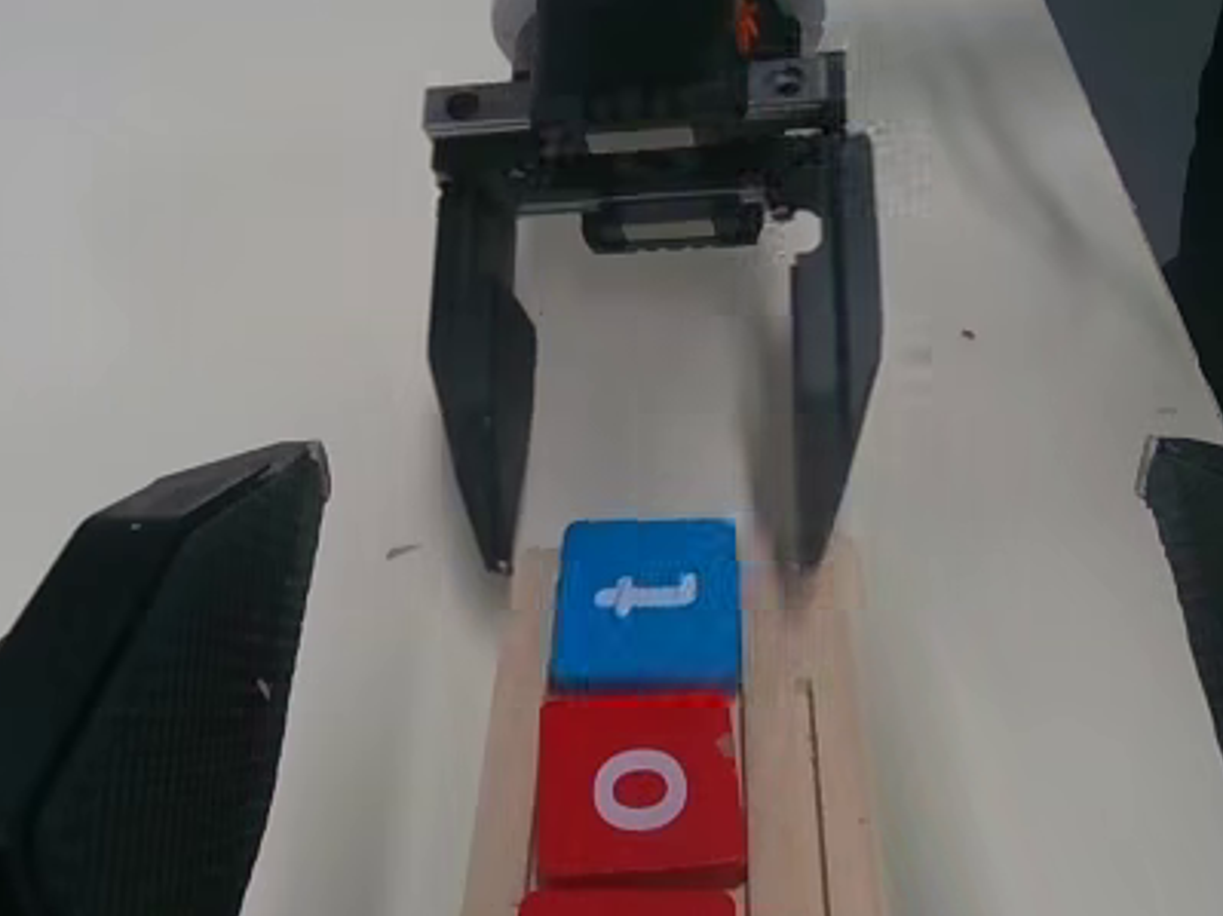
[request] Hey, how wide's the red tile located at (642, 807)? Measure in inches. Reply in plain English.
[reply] The true width of the red tile located at (642, 807) is 1.2 in.
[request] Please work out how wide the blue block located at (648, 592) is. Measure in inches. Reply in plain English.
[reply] The physical width of the blue block located at (648, 592) comes out to 1.2 in.
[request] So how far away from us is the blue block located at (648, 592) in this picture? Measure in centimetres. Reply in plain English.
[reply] Looking through the camera, the blue block located at (648, 592) is about 20.1 cm away.
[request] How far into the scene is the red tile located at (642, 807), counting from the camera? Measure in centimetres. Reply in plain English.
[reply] The camera is separated from the red tile located at (642, 807) by 17.7 cm.
